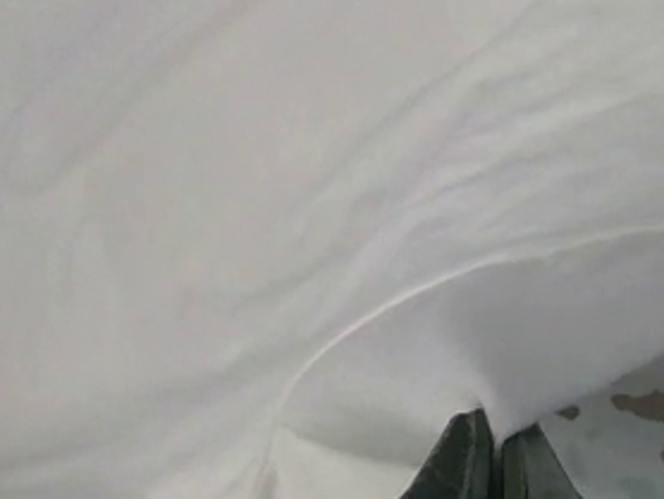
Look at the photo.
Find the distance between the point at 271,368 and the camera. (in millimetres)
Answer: 474 millimeters
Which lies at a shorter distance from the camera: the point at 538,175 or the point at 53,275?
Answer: the point at 538,175
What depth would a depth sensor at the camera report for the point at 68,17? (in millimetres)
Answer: 598 millimeters
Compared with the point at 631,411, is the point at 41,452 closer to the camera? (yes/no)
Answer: no
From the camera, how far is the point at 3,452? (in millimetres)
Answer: 625 millimeters
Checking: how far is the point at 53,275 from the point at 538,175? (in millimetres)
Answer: 336 millimeters
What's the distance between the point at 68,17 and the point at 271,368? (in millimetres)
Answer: 262 millimeters
